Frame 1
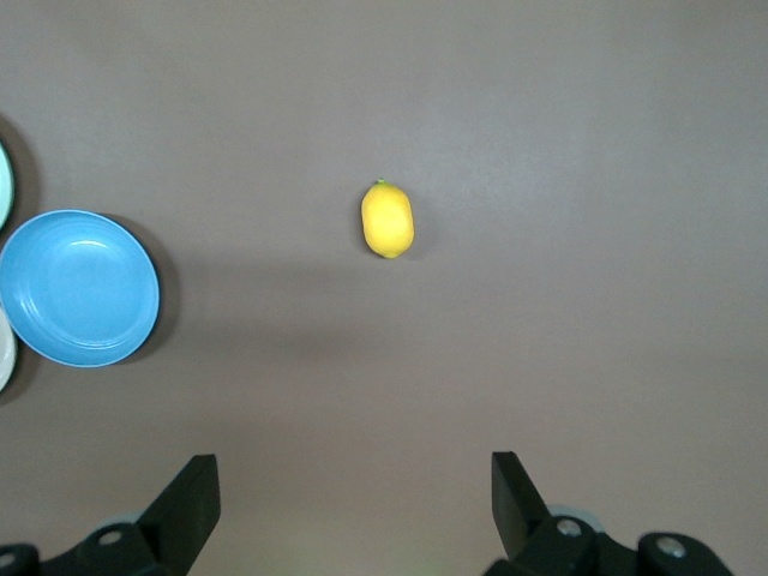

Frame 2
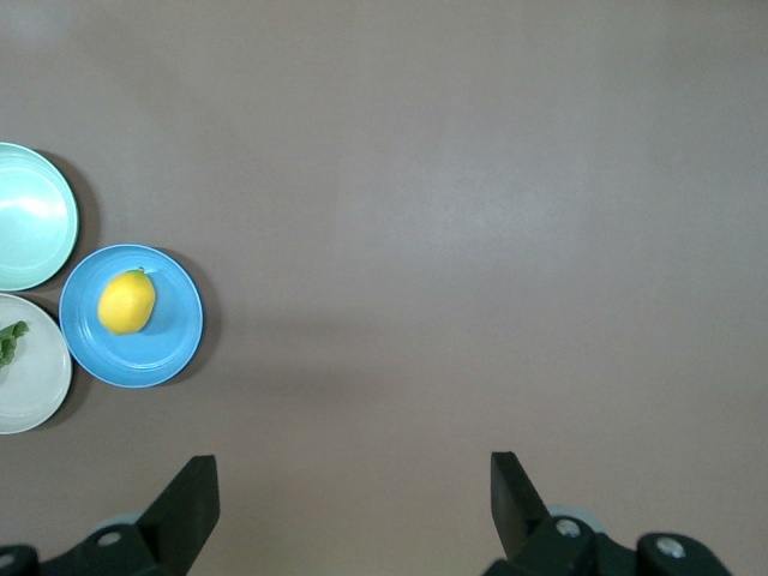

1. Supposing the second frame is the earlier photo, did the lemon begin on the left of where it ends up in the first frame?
yes
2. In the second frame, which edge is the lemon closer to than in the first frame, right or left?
left
